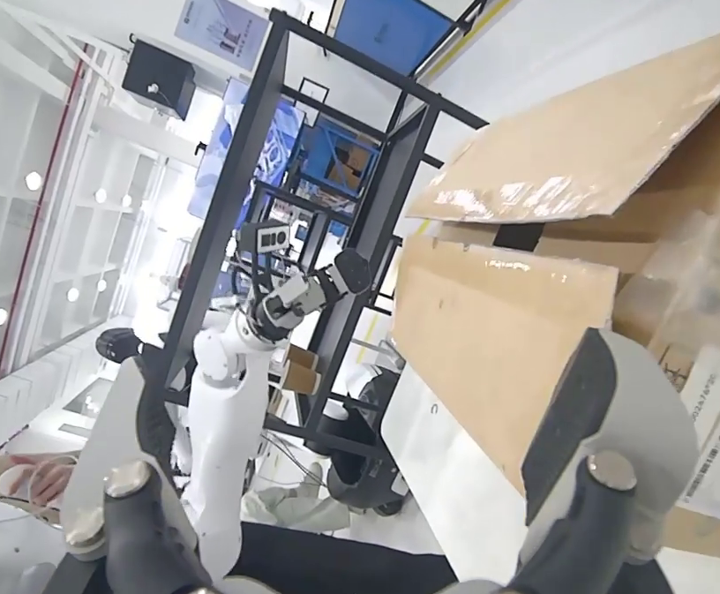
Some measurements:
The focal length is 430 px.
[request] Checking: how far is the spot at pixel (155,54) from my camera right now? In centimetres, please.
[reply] 363 cm
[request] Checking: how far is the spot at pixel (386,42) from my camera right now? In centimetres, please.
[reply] 361 cm
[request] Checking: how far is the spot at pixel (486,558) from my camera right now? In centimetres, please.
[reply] 44 cm
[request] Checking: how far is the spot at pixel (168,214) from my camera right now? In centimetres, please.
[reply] 536 cm
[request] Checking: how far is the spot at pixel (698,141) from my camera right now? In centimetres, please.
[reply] 17 cm
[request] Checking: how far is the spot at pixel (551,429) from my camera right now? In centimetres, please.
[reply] 8 cm
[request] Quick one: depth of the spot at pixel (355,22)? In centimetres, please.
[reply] 354 cm
